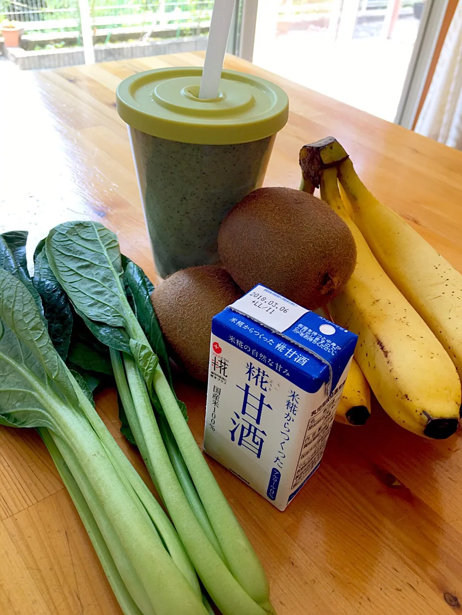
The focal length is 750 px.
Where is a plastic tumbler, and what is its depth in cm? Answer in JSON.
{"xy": [196, 153], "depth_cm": 40.3}
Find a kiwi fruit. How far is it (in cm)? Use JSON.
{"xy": [287, 245], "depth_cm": 38.5}
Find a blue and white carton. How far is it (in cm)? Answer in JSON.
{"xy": [274, 392], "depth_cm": 33.4}
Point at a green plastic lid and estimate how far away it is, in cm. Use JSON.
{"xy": [198, 116], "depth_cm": 39.9}
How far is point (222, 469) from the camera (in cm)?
38.4
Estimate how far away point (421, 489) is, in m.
0.381
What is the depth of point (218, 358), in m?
0.348
